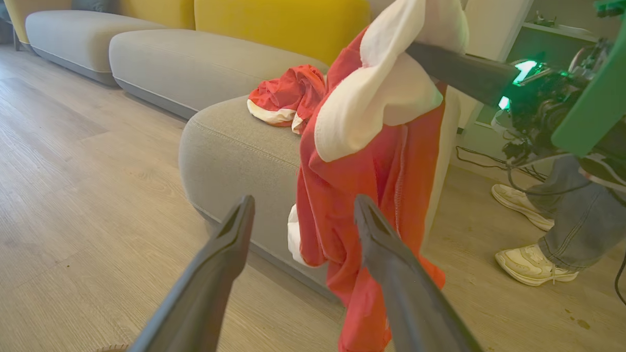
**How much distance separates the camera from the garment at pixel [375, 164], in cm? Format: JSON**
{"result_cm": 21.7}

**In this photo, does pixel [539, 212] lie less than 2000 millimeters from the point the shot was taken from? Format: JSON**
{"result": true}

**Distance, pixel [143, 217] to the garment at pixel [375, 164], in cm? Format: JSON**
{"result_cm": 78.3}

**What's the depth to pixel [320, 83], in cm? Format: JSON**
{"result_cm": 47.7}

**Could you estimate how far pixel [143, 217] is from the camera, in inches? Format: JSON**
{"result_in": 29.3}

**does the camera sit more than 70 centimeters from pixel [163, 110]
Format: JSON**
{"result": true}

